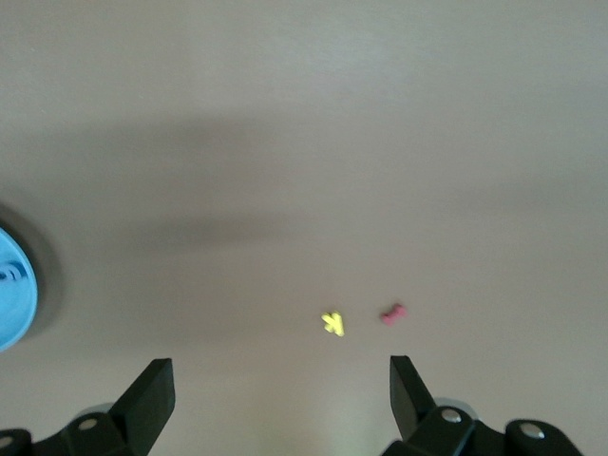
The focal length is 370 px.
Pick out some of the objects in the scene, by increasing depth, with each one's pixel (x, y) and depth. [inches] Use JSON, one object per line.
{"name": "blue plastic lid", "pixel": [18, 286], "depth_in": 16.8}
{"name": "yellow plastic piece", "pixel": [333, 322], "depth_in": 19.3}
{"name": "pink plastic piece", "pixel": [398, 311], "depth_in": 19.4}

